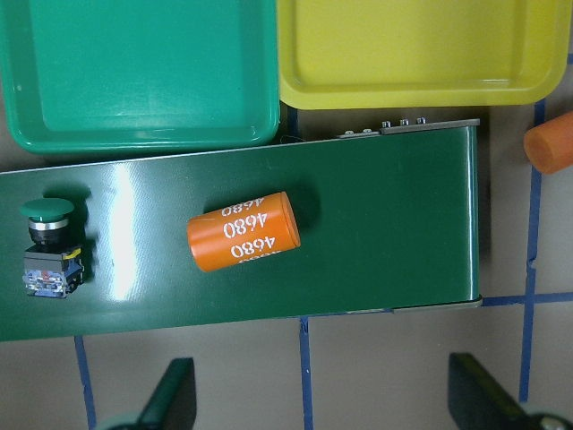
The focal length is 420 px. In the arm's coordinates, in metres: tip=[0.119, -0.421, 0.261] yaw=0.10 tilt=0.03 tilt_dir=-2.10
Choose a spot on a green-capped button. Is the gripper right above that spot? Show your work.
Green-capped button: at (42, 210)
Going straight down, the gripper lands at: (306, 252)
Error right in the image: about -0.210 m
Error up in the image: about 0.043 m
Image right, in the arm's axes = (cos(yaw), sin(yaw)) = (cos(0.10), sin(0.10)) = (0.995, 0.100)
Image up, in the arm's axes = (-sin(yaw), cos(yaw)) = (-0.100, 0.995)
Move = error right * image right + error up * image up = -0.210 * (0.995, 0.100) + 0.043 * (-0.100, 0.995) = (-0.213, 0.022) m
Goal = tip + move = (0.119, -0.421) + (-0.213, 0.022) = (-0.094, -0.399) m
Length of the move = sqrt((-0.213)^2 + 0.022^2) = 0.214 m
Lined up (within 0.02 m)? 0.214 >= 0.02, so no
